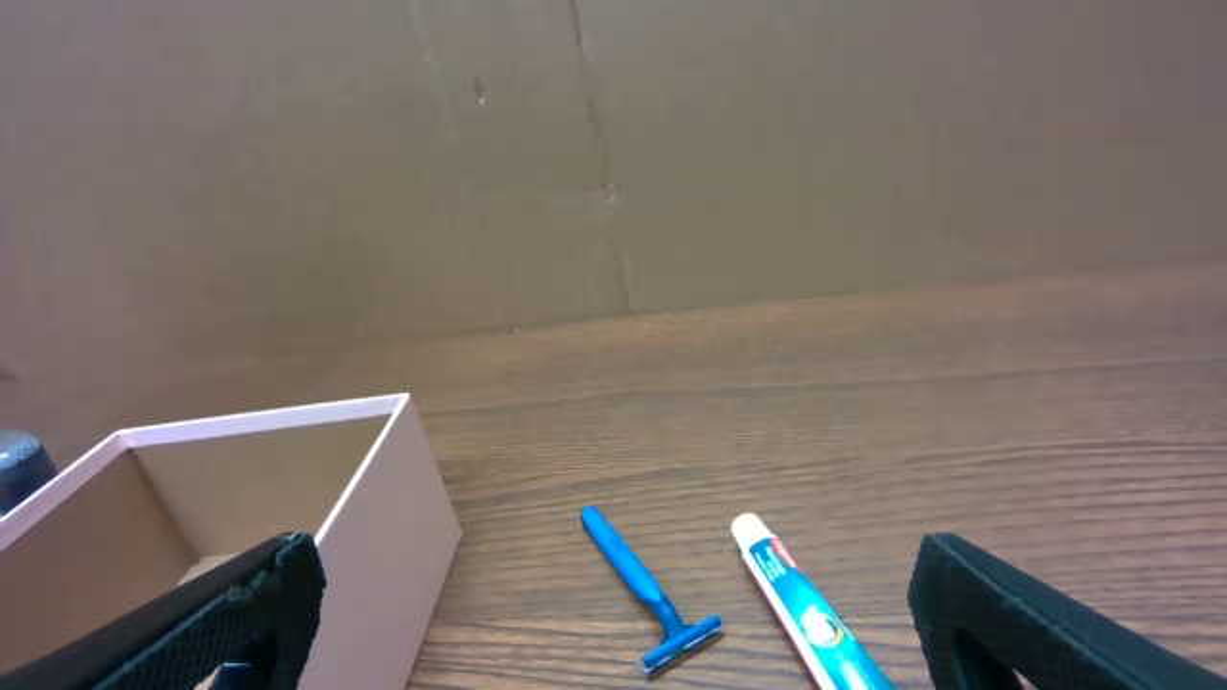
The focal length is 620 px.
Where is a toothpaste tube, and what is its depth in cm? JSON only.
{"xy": [825, 629], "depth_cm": 26.3}
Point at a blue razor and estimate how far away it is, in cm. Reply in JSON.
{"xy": [683, 635], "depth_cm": 28.3}
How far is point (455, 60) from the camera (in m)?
0.552
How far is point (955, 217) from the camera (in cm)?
56.0
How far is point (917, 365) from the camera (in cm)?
46.8
